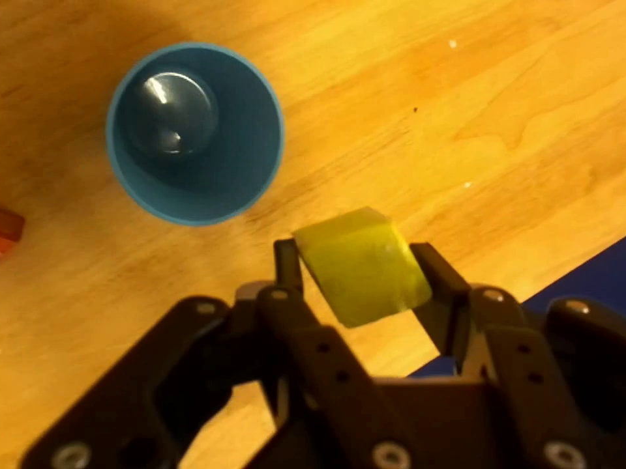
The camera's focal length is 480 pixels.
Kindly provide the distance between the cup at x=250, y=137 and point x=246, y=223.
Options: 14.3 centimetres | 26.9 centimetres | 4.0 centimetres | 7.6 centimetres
7.6 centimetres
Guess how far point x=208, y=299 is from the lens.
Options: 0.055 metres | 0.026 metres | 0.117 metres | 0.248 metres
0.117 metres
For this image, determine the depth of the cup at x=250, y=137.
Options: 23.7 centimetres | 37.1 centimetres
23.7 centimetres
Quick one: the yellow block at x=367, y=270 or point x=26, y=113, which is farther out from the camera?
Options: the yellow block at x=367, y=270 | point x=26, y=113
point x=26, y=113
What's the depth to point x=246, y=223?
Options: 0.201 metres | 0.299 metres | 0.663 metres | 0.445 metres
0.299 metres
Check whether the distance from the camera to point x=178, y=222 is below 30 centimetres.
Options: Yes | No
Yes
